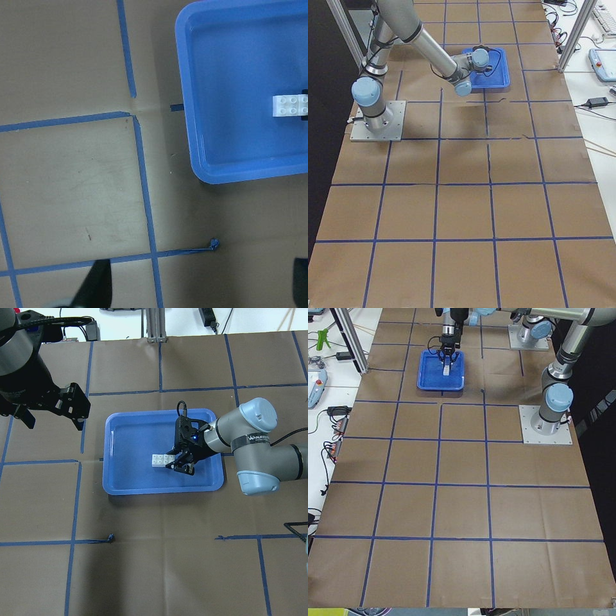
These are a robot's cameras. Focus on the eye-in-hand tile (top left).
<question>Should the end effector go left or right so it's aligned with the blocks at x=294, y=106?</question>
<answer>right</answer>
<question>After going 500 mm forward, am I still short of the blocks at x=294, y=106? Reply YES or NO.</question>
<answer>NO</answer>
